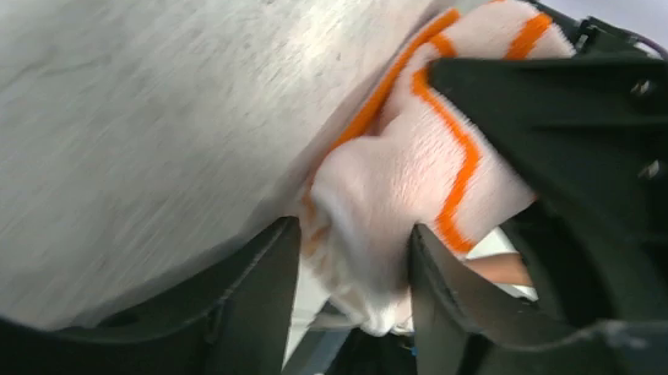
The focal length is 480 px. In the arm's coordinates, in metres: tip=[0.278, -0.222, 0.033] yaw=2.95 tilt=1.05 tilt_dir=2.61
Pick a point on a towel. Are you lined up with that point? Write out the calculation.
Towel: pixel (409, 163)
Spot straight below the gripper: (351, 231)
Offset right in the picture ≈ 0.024 m
Offset up in the picture ≈ 0.011 m
Picture right, in the arm's axes = (cos(yaw), sin(yaw)) = (cos(2.95), sin(2.95)) = (-0.982, 0.190)
Picture up, in the arm's axes = (-sin(yaw), cos(yaw)) = (-0.190, -0.982)
Move = offset right · picture right + offset up · picture up = 0.024 · (-0.982, 0.190) + 0.011 · (-0.190, -0.982) = (-0.026, -0.006) m
Goal = tip + move = (0.278, -0.222) + (-0.026, -0.006) = (0.252, -0.228) m
Distance to move = √((-0.026)² + (-0.006)²) = 0.027 m
Lined up (within 0.02 m)? 0.027 ≥ 0.02, so no
